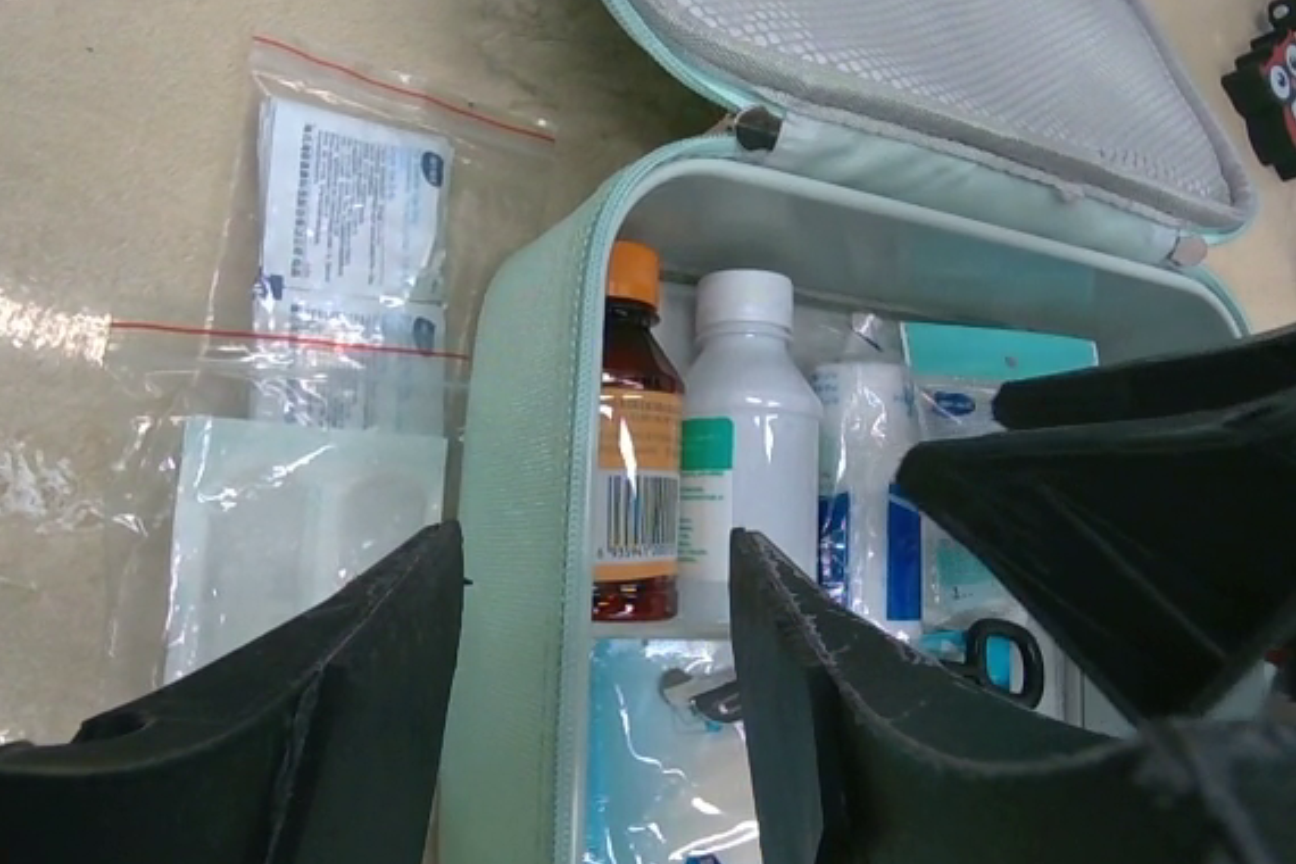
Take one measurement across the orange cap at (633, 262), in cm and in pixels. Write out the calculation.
Actual size ~ 1.5 cm
Opposite edges: (633, 242), (633, 298)
Size in pixels = 298 - 242 = 56 px
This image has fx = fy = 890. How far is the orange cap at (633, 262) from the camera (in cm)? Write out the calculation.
Depth = focal length * actual size / size in pixels = 890 * 1.5 / 56 = 23.8 cm
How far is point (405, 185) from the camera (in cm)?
24.7
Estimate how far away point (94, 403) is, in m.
0.213
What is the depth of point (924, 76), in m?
0.236
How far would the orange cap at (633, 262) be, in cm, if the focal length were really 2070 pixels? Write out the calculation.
Depth = focal length * actual size / size in pixels = 2070 * 1.5 / 56 = 55.4 cm
